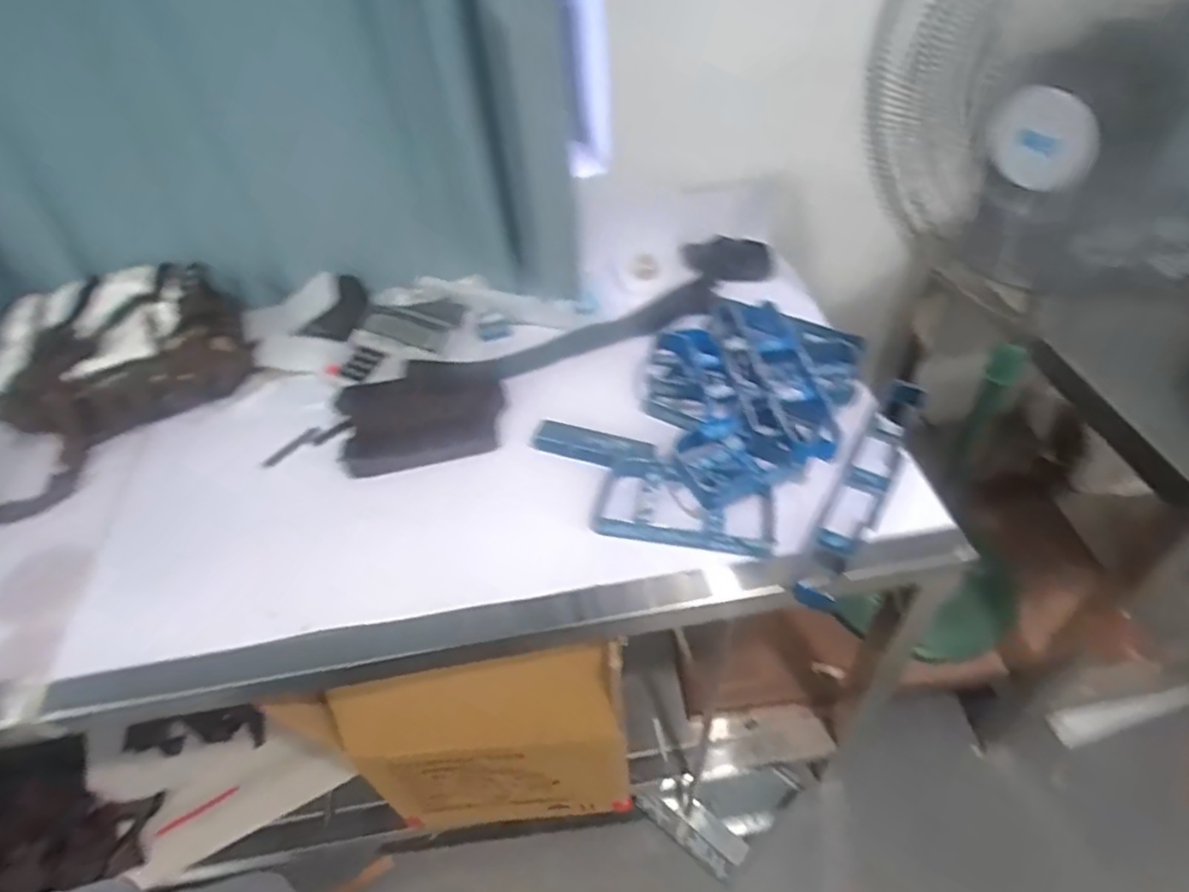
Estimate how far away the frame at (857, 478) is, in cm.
84.4
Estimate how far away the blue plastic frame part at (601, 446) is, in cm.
91.5
